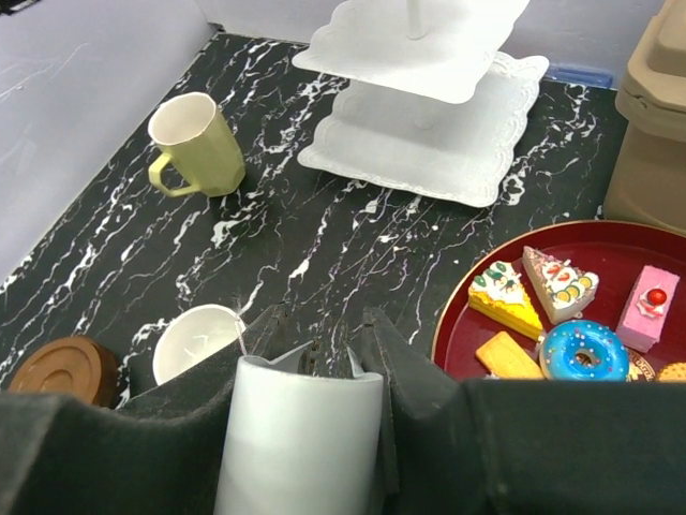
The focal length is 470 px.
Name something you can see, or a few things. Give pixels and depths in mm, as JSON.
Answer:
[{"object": "white cylinder", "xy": [299, 429], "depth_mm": 72}]

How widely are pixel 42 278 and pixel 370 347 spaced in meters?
0.64

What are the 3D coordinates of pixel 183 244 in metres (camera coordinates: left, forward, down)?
(0.199, 0.583, -0.017)

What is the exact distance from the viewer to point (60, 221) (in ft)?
2.15

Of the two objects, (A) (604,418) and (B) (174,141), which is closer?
(A) (604,418)

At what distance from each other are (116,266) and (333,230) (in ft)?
0.93

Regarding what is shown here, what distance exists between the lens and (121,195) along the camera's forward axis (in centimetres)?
65.4

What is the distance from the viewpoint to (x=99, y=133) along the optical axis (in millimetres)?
732

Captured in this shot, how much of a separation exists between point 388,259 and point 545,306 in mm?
164

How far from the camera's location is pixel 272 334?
0.377 ft

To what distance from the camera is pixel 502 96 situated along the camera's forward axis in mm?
579

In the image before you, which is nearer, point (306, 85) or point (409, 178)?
point (409, 178)

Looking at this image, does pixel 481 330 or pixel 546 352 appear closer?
pixel 546 352

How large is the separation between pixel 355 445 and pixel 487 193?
0.47 meters

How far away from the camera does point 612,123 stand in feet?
1.74

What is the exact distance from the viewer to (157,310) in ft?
1.77

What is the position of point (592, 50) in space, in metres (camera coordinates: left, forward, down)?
(-0.302, 0.558, -0.250)

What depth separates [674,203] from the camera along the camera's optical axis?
1.291ft
